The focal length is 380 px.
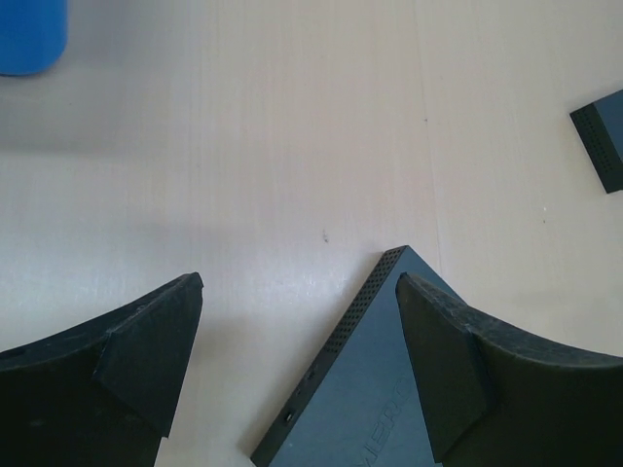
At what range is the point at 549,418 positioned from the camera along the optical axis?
0.187ft

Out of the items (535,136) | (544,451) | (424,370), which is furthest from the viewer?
(535,136)

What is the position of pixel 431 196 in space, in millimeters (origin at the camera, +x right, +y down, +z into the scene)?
(94, -34, 303)

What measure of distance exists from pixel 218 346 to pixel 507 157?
12.05 inches

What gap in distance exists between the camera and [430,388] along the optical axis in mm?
112

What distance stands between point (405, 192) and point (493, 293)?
0.11m

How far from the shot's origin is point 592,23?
0.48m

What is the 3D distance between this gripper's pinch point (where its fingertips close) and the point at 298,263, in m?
0.09

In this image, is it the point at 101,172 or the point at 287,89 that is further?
the point at 287,89

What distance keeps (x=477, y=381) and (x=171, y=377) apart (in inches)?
3.56

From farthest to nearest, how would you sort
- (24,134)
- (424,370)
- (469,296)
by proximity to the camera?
(469,296) > (24,134) > (424,370)

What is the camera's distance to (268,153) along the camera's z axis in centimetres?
25.0

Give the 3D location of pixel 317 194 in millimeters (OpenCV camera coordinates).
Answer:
(2, -31, 260)

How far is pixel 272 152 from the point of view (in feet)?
0.82

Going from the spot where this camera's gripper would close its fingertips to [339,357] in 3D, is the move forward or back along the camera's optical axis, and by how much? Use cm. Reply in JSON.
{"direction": "forward", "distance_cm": 6.7}

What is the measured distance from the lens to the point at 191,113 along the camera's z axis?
9.18 inches

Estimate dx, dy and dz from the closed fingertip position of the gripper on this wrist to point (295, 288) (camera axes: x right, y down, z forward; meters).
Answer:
(-0.006, 0.015, 0.089)

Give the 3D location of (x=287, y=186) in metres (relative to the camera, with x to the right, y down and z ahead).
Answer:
(-0.017, -0.035, 0.251)

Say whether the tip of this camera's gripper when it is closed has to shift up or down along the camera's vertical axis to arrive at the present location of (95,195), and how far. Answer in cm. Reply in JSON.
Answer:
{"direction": "up", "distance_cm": 4.0}

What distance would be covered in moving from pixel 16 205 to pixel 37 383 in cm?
16.3

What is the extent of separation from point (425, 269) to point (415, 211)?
2.26 inches

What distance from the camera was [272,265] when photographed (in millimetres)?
235

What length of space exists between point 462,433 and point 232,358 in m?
0.15

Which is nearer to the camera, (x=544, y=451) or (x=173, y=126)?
(x=544, y=451)

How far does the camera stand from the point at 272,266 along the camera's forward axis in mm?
235

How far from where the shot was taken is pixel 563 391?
52mm

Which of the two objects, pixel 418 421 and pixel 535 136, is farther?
pixel 535 136
